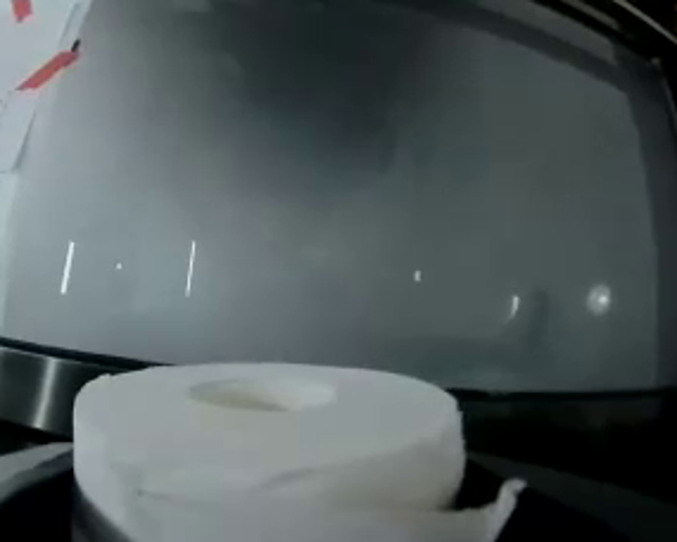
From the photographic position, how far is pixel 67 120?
1.173 feet

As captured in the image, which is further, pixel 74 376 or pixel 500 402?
pixel 500 402

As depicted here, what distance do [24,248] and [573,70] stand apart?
2.903ft

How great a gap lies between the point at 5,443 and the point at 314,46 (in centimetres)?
62.6

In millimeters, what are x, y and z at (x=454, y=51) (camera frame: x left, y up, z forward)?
(-183, 324, 493)

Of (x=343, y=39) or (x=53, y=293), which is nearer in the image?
(x=53, y=293)

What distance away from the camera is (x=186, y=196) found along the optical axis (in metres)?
0.380

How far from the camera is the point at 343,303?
40.3 cm

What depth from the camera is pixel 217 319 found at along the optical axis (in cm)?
37.0

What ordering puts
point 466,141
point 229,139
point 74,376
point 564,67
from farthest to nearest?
point 564,67
point 466,141
point 229,139
point 74,376

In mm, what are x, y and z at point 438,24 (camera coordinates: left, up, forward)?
(-165, 373, 496)

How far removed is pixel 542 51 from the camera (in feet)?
1.778

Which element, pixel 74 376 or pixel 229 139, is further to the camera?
pixel 229 139

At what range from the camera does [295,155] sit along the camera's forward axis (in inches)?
16.32

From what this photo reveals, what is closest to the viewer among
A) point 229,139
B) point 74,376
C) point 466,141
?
point 74,376

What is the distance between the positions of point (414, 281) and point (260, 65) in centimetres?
33.5

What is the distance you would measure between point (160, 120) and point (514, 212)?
1.543 ft

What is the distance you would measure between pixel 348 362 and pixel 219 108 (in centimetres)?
34.0

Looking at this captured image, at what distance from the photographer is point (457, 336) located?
0.430m

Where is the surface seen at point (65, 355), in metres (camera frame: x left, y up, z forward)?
(0.302, -0.097, 0.323)

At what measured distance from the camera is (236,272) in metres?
0.381

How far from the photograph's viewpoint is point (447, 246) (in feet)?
1.449

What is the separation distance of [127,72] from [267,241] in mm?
299
